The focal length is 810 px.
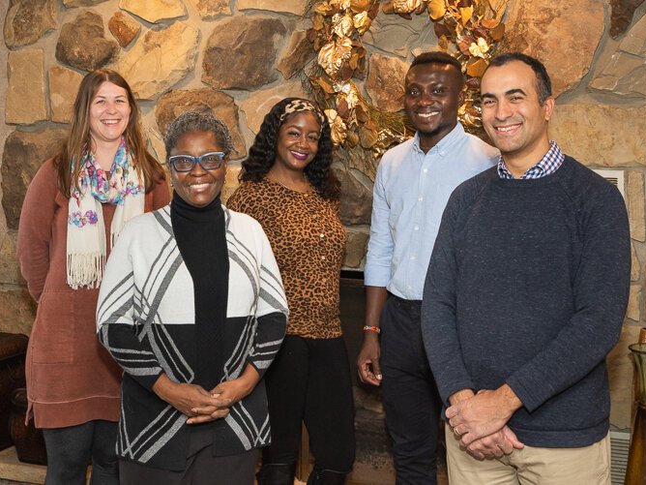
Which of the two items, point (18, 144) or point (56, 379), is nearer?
point (56, 379)

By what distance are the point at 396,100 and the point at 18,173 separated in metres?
1.61

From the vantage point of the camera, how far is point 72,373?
7.57ft

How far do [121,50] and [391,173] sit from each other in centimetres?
138

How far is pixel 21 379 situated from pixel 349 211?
1420 millimetres

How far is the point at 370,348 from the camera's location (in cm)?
249

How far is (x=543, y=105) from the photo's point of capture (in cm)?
178

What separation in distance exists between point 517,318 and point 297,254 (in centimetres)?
88

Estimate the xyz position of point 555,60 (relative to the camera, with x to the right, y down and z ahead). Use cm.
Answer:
(76, -60, 265)

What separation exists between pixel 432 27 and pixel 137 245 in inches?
57.6

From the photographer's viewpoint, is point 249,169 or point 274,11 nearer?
point 249,169

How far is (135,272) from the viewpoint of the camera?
1.85 metres

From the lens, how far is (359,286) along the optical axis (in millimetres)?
3008

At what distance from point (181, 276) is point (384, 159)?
3.05 feet

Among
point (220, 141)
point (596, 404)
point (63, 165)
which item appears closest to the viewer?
point (596, 404)

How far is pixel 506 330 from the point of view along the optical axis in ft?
5.51

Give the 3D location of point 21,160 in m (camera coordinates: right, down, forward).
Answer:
(-1.25, -0.34, 3.36)

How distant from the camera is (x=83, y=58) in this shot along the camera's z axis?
10.7 feet

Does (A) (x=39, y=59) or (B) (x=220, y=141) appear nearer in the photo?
(B) (x=220, y=141)

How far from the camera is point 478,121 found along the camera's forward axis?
2711 mm

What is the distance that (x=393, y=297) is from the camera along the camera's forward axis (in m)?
2.40

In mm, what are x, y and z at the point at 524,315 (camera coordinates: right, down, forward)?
(415, 149, 1664)

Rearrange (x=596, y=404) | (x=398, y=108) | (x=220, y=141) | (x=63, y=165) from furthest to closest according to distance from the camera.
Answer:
(x=398, y=108) > (x=63, y=165) > (x=220, y=141) > (x=596, y=404)
